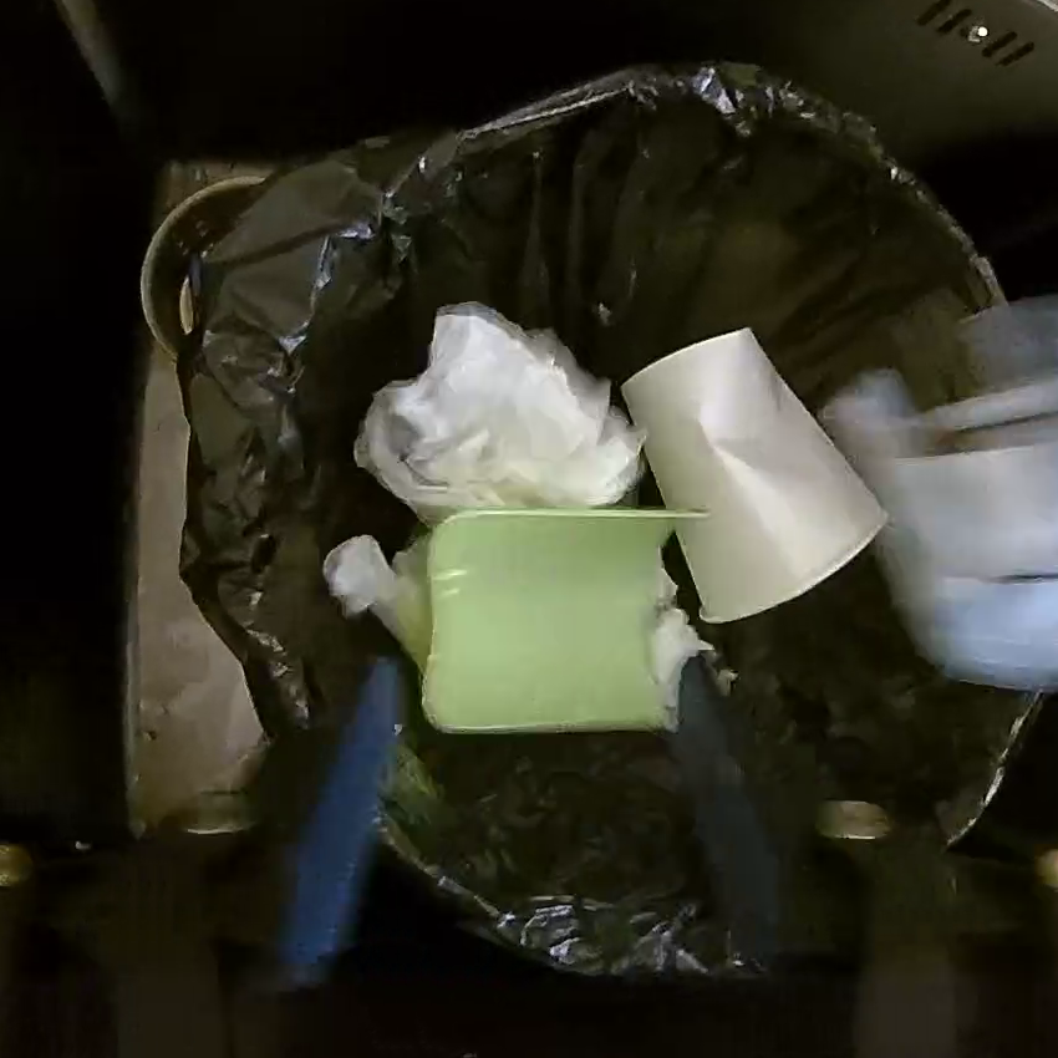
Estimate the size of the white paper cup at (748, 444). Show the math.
True size ≈ 8.9 cm
Edges: (711, 338), (802, 594)
Apparent size = √((802 - 711)² + (594 - 338)²) = 272 px
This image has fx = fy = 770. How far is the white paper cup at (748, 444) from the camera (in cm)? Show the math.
Distance = focal length · true size / apparent size = 770 · 8.9 / 272 = 25.2 cm
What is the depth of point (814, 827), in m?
0.073
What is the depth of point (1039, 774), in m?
0.267
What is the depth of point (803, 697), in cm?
26.2
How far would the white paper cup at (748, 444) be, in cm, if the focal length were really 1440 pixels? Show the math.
Distance = focal length · true size / apparent size = 1440 · 8.9 / 272 = 47.1 cm
